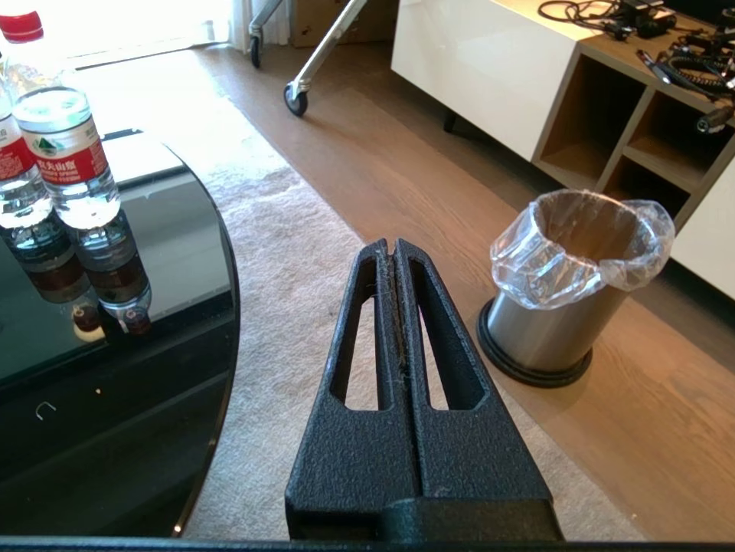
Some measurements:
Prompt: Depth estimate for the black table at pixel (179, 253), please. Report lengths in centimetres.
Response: 49.6 cm

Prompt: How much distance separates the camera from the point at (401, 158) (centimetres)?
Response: 147.4 cm

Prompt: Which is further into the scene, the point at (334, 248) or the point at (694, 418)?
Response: The point at (334, 248)

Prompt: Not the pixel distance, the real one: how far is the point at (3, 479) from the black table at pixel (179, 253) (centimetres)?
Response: 23.9 cm

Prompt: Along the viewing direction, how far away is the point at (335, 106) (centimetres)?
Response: 165.2 cm

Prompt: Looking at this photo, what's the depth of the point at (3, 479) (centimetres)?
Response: 33.2 cm

